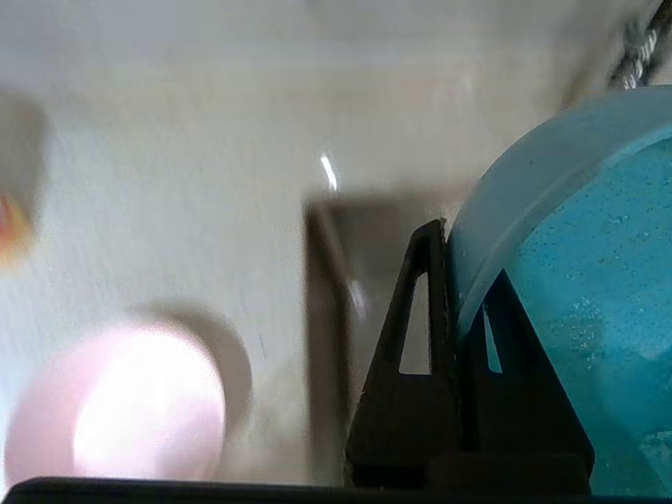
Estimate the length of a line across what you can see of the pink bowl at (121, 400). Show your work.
Physical size: about 14.8 cm
Edge pixels: (18, 405), (224, 397)
Size in pixels = sqrt((224 - 18)^2 + (405 - 397)^2) = 206 px
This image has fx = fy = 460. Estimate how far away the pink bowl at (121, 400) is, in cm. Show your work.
Distance from the camera = focal length * physical size / size in pixels = 460 * 14.8 / 206 = 33.0 cm
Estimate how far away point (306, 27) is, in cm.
41.5
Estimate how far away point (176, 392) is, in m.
0.33
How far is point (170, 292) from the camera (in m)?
0.36
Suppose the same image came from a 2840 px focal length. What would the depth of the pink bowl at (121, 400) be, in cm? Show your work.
Distance from the camera = focal length * physical size / size in pixels = 2840 * 14.8 / 206 = 204.0 cm
